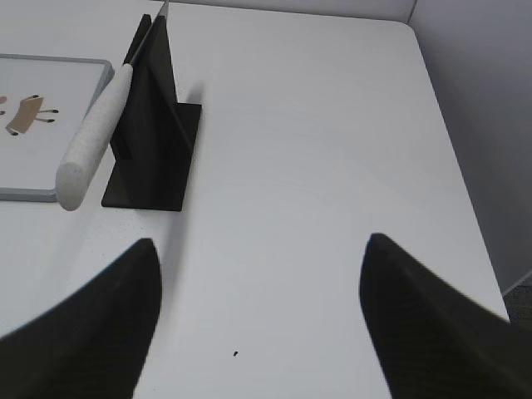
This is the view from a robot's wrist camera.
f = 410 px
1. What's the remaining forward stroke to the handle? Reply in plain English.
5.3 inches ahead.
2. If you want to line up with the handle, is it a left or a right move? Reply in plain English.
Left, I think.
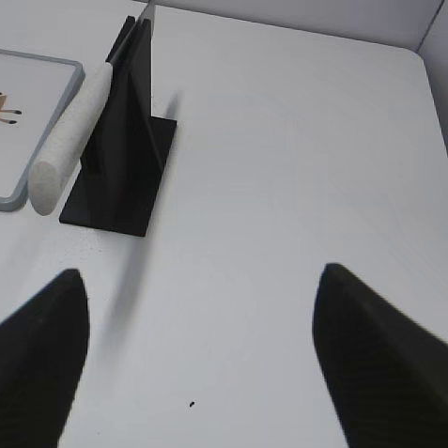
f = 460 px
3. What's the remaining forward stroke to the handle? Reply in plain English.
5.9 inches ahead.
4. If you want to line up with the handle, is it a left or a right move? Reply in plain English.
Left, I think.
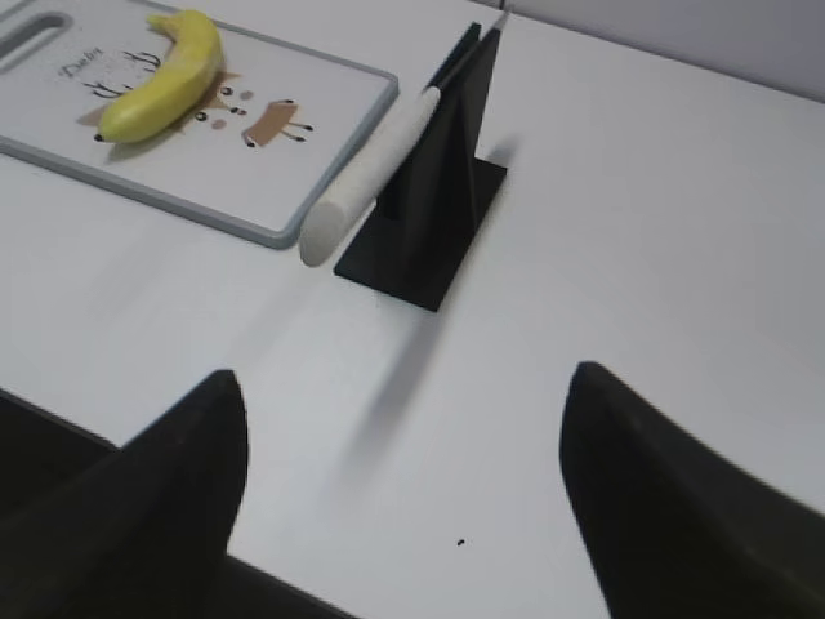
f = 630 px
5. What's the remaining forward stroke to the board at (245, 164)? Reply in plain English.
15.1 inches ahead.
6. If you want to line up with the board, is it a left or a right move? Reply in plain English.
Left, I think.
